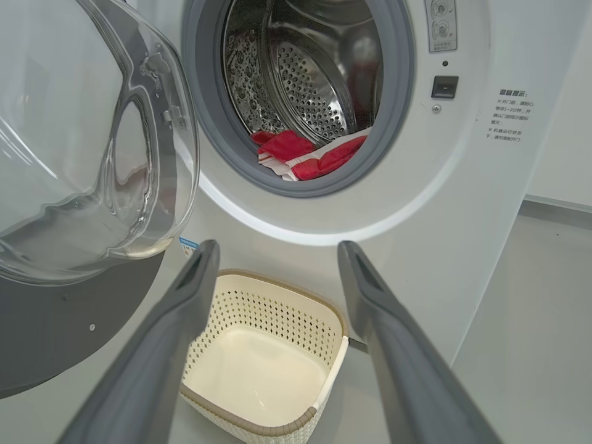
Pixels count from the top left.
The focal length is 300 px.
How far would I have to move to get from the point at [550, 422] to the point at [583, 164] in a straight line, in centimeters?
57.6 cm.
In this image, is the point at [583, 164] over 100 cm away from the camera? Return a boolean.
False
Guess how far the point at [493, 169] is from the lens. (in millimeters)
294 mm.
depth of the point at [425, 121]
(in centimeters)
31.3 cm.
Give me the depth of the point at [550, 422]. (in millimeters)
448 mm.
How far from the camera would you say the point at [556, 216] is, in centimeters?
84.7 cm.
